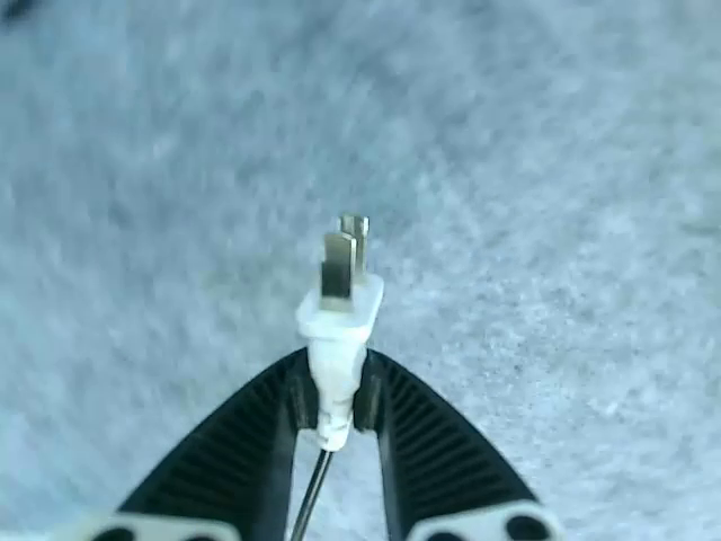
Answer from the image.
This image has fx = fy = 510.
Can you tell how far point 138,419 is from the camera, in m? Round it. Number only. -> 0.18
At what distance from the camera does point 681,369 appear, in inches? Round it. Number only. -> 6
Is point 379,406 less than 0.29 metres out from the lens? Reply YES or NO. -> YES
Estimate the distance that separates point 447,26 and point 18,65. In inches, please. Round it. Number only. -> 4
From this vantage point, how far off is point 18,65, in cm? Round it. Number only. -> 12
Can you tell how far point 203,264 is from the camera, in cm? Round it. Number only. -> 15
